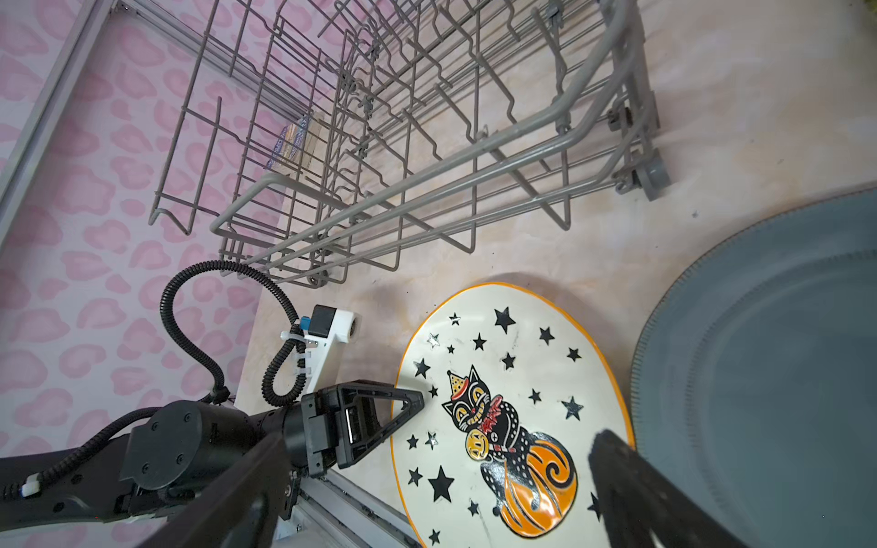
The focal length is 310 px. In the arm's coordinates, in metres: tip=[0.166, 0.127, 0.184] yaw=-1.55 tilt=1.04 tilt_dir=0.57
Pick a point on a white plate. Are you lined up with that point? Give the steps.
White plate: pixel (525, 440)
Where the gripper would land if it went straight down: (596, 420)
Offset right in the picture ≈ -0.054 m
Offset up in the picture ≈ -0.015 m
Picture right, in the arm's axes = (cos(yaw), sin(yaw)) = (cos(-1.55), sin(-1.55)) = (0.021, -1.000)
Picture up, in the arm's axes = (-sin(yaw), cos(yaw)) = (1.000, 0.021)
Move = offset right * picture right + offset up * picture up = -0.054 * (0.021, -1.000) + (-0.015) * (1.000, 0.021) = (-0.016, 0.054) m
Goal = tip + move = (0.166, 0.127) + (-0.016, 0.054) = (0.150, 0.181) m
Length of the move = sqrt((-0.016)^2 + 0.054^2) = 0.056 m
Lined up (within 0.02 m)? 0.056 >= 0.02, so no
